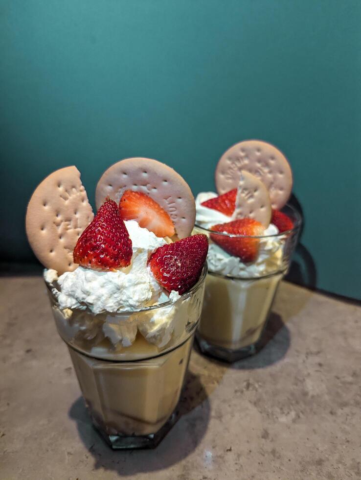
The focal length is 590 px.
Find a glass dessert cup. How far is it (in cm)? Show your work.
Position in the image: (131, 369)
Edges: (114, 448), (205, 266)
Size in pixels = sqrt((205 - 114)^2 + (448 - 266)^2) = 203 px
Real size: about 11.2 cm
Depth = focal length * real size / size in pixels = 590 * 11.2 / 203 = 32.6 cm
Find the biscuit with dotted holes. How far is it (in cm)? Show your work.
Position in the image: (57, 219)
Edges: (51, 268), (66, 167)
Size in pixels = sqrt((66 - 51)^2 + (268 - 167)^2) = 102 px
Real size: about 5.6 cm
Depth = focal length * real size / size in pixels = 590 * 5.6 / 102 = 32.4 cm
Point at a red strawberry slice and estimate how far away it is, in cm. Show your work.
Position in the image: (104, 241)
Edges: (96, 268), (116, 203)
Size in pixels = sqrt((116 - 96)^2 + (268 - 203)^2) = 68 px
Real size: about 3.4 cm
Depth = focal length * real size / size in pixels = 590 * 3.4 / 68 = 29.5 cm
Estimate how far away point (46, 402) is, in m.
0.378
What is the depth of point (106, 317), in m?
0.290
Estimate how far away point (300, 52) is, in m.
0.426
